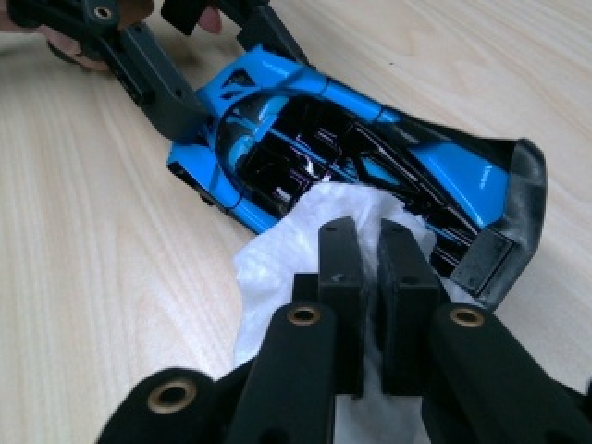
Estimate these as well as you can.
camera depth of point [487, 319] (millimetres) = 64
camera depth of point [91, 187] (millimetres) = 199
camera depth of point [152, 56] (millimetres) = 145
